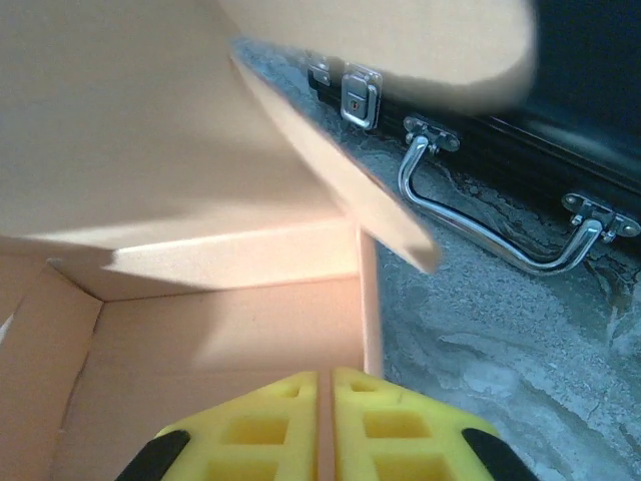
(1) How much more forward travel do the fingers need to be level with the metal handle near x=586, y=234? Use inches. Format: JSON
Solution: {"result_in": 4}
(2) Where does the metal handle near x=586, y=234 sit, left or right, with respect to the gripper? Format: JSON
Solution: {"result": "right"}
